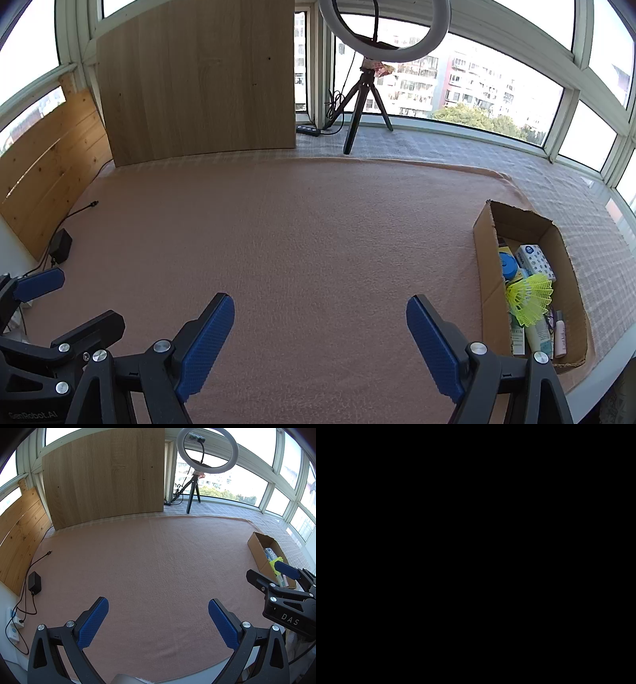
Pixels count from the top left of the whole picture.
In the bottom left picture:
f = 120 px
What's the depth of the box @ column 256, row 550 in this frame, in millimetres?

about 348 millimetres

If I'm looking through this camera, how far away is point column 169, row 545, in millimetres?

about 382 millimetres

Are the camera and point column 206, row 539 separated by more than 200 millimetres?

yes

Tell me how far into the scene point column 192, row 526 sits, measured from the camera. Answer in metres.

about 0.452 metres

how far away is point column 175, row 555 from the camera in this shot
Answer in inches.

about 14.0 inches

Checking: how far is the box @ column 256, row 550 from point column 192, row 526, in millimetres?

about 279 millimetres

